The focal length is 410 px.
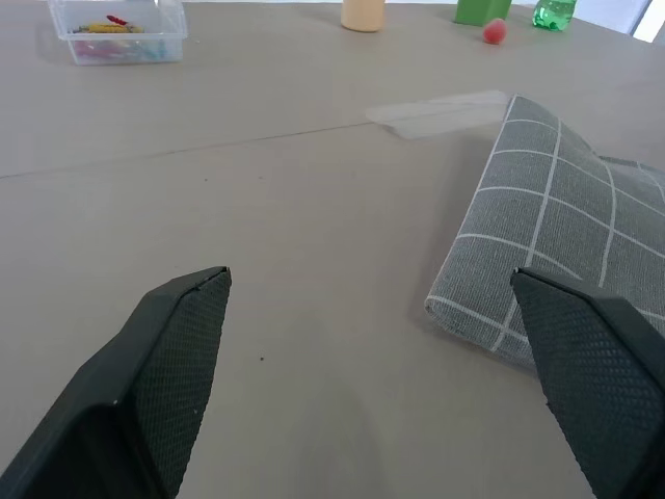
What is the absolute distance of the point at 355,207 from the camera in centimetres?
23.7

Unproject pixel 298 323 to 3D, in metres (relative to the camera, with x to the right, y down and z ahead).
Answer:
(-0.015, 0.030, 0.170)

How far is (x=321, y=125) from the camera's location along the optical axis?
0.312 m

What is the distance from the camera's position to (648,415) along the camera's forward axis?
0.197ft

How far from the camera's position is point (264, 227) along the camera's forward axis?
0.706ft

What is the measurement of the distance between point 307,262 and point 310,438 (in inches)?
3.35

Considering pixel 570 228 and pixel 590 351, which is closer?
pixel 590 351

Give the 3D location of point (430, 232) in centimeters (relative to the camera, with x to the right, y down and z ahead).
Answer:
(5.2, -1.0, 22.5)

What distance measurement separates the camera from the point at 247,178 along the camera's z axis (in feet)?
0.814

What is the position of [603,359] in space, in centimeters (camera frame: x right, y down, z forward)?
(4.5, 1.8, 6.9)

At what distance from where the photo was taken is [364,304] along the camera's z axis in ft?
0.598

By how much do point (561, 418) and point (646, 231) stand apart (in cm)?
17.9

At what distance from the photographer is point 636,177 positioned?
268 mm

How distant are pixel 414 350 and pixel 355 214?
9.2 cm

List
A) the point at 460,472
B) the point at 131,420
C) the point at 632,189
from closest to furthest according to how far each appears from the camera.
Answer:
the point at 131,420 < the point at 460,472 < the point at 632,189

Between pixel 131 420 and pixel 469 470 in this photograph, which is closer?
pixel 131 420

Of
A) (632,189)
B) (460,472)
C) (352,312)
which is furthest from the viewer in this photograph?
(632,189)

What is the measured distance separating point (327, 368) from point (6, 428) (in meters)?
0.104

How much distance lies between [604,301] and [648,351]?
0.012 metres

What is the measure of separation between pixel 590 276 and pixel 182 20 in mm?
406

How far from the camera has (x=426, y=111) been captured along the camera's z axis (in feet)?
1.148

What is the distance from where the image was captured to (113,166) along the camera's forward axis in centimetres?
24.3

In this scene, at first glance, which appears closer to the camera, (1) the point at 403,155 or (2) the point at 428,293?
(2) the point at 428,293
